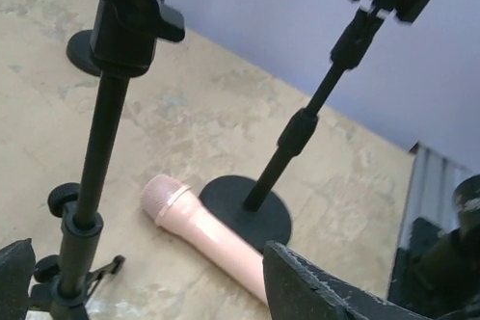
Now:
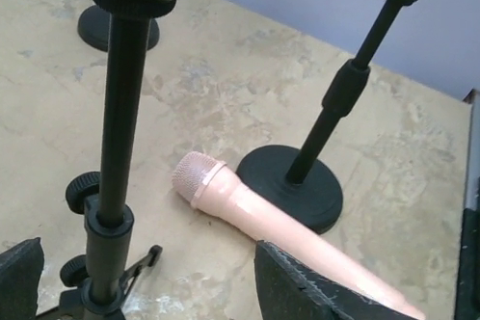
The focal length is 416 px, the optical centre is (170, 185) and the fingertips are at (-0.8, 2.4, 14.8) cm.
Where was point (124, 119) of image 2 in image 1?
[104, 145]
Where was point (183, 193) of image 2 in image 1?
[149, 210]
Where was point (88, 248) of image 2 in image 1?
[62, 247]
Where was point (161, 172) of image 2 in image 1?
[131, 190]
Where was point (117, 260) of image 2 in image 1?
[85, 259]
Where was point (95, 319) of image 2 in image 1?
[61, 311]
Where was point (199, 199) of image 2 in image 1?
[162, 217]
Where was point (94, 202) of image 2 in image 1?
[72, 207]
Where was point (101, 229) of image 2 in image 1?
[76, 230]
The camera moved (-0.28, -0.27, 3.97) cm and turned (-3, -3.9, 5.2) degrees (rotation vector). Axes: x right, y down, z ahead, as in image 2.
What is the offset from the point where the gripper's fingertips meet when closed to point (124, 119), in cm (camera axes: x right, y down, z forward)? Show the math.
In image 1: (104, 145)
Lens distortion: small
Corrected for the turn = (104, 145) rotated by (3, 3.9, -5.2) degrees = (128, 128)
Shift in y = 128 - 119 = 9 px, too small to triangulate
Estimated depth ≈ 12.3 cm
Right of the camera = (x - centre x) × depth / focal length = (124 - 170) × 12.3 / 416 = -1.4 cm
Down from the camera = (y - centre y) × depth / focal length = (119 - 185) × 12.3 / 416 = -2.0 cm
From the fingertips = (right, down, depth) - fingertips = (-1.4, -2.0, 12.3) - (-0.8, 2.4, 14.8) = (-0.6, -4.4, -2.5) cm
Between the fingers? no
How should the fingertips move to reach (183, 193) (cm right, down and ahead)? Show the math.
In image 1: (149, 210)
Lens distortion: small
Corrected for the turn = (149, 210) rotated by (3, 3.9, -5.2) degrees = (179, 189)
Shift in x = 179 - 183 = -4 px, too small to triangulate
Estimated depth ≈ 37.1 cm
Right of the camera = (x - centre x) × depth / focal length = (183 - 170) × 37.1 / 416 = 1.2 cm
Down from the camera = (y - centre y) × depth / focal length = (193 - 185) × 37.1 / 416 = 0.7 cm
From the fingertips = (right, down, depth) - fingertips = (1.2, 0.7, 37.1) - (-0.8, 2.4, 14.8) = (2.0, -1.7, 22.3) cm
Between the fingers? no
